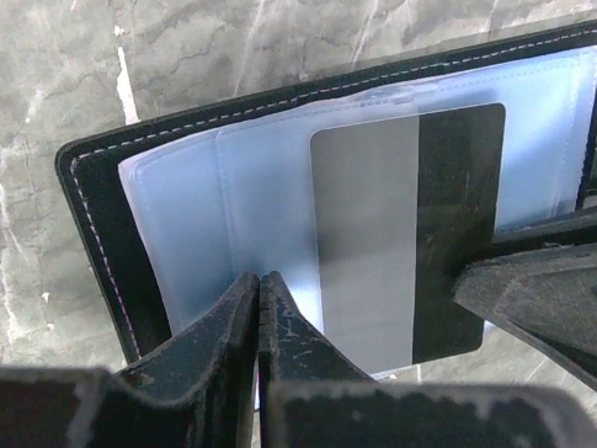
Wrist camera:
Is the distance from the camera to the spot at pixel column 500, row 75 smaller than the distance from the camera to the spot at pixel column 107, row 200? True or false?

false

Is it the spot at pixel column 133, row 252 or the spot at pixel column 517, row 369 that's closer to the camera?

Of the two, the spot at pixel column 133, row 252 and the spot at pixel column 517, row 369, the one nearest the camera is the spot at pixel column 133, row 252.

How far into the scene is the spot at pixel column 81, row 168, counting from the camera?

The depth of the spot at pixel column 81, row 168 is 4.5 inches.

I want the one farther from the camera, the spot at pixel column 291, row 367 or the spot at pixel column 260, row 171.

Between the spot at pixel column 291, row 367 and the spot at pixel column 260, row 171, the one lying at greater depth is the spot at pixel column 260, row 171.

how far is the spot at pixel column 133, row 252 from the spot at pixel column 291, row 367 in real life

The 3D distance between the spot at pixel column 291, row 367 and the spot at pixel column 133, row 252 comes to 2.5 inches.

